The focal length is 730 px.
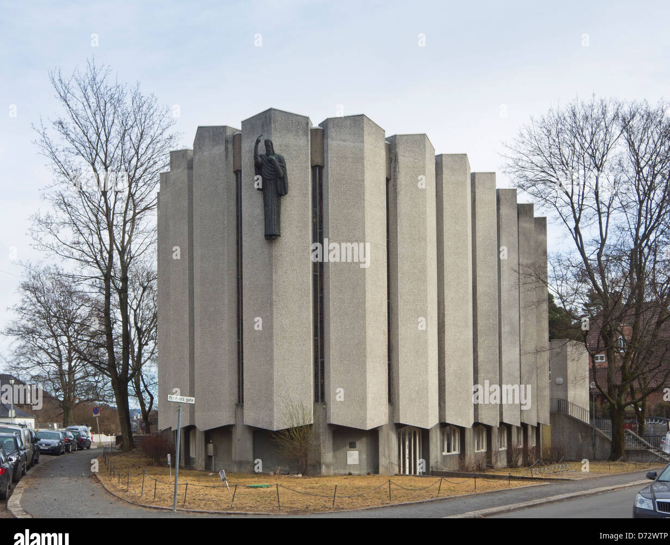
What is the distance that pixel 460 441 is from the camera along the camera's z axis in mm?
32515

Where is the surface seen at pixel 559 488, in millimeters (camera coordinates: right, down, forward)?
(6908, 6655, 22341)

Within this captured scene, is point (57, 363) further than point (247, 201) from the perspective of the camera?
Yes

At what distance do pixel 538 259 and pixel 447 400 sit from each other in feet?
42.7

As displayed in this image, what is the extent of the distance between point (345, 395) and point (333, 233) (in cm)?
619

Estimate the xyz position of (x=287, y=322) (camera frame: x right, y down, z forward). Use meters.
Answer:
(-1.80, 1.87, 27.41)

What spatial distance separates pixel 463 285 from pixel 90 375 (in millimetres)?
25125

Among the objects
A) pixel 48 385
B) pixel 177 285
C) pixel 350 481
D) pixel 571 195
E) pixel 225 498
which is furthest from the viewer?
pixel 48 385

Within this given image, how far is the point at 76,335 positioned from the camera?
40.7m

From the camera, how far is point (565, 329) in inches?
1597

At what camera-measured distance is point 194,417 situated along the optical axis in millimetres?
29963

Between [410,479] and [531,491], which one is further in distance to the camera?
[410,479]

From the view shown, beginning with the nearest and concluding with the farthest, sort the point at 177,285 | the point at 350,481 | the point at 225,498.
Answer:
the point at 225,498 → the point at 350,481 → the point at 177,285

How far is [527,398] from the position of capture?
124 ft

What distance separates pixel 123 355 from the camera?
141 feet

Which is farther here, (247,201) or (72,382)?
(72,382)

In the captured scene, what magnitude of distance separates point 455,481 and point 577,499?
5.34m

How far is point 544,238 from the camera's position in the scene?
41052mm

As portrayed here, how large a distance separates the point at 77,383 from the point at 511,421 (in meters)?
32.0

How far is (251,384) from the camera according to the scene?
91.1 ft

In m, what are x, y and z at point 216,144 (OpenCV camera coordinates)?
(-4.90, -5.26, 30.13)

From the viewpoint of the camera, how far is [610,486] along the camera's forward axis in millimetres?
22966

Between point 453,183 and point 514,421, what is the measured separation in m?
12.6
